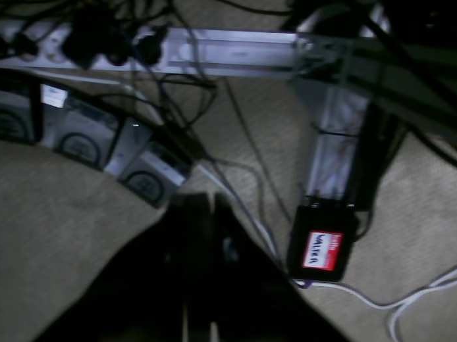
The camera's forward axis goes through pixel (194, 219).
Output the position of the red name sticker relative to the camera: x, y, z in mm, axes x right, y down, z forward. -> (214, 45, 598)
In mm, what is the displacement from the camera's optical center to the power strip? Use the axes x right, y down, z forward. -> (-178, -224, 458)
